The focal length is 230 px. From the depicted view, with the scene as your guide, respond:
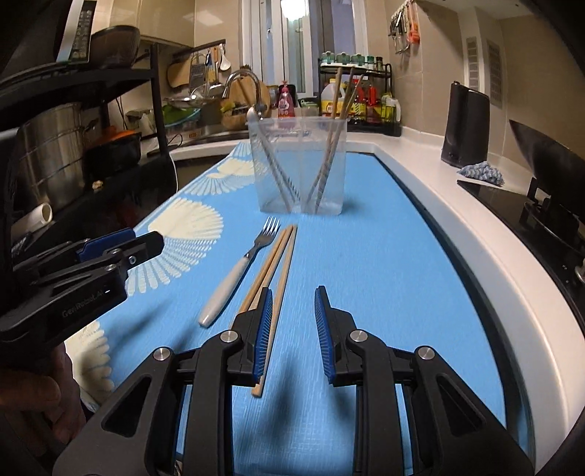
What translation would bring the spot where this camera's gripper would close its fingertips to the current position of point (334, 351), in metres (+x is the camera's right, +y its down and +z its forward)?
(0.014, 0.004, -0.057)

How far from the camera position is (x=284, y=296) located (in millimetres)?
222

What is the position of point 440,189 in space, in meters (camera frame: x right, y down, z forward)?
(0.260, -0.089, 0.326)

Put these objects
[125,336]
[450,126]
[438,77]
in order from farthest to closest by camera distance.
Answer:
1. [438,77]
2. [450,126]
3. [125,336]

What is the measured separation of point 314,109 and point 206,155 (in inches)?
26.94

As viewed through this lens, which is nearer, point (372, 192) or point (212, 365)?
point (212, 365)

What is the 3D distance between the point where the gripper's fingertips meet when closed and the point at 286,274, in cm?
11.9

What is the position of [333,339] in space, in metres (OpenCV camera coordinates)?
(0.016, 0.038, 0.079)

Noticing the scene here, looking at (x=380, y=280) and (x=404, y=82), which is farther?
(x=404, y=82)

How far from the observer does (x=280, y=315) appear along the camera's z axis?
7.90 inches

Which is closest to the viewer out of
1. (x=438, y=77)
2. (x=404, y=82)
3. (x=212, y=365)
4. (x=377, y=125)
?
(x=212, y=365)

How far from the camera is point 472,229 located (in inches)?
8.34

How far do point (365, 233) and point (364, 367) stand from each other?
0.892 ft

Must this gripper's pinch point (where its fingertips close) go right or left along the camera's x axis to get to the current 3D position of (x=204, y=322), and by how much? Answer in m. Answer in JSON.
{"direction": "left", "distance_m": 0.082}

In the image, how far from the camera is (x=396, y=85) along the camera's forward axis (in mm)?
876

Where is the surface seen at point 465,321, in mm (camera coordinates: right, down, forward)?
(180, 85, 170)

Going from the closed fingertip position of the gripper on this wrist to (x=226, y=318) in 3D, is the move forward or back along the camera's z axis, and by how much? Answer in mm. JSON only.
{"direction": "forward", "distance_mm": 71}

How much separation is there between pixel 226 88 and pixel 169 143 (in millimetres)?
429

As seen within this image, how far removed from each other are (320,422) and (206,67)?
1613mm

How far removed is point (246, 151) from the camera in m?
0.705

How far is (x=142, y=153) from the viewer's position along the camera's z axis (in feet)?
2.932

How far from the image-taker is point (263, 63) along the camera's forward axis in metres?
1.114

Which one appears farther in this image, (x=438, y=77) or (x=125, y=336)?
(x=438, y=77)

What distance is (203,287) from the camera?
0.776 feet

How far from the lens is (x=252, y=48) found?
1.050m

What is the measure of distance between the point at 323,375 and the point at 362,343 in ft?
0.337

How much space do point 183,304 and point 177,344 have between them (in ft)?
0.169
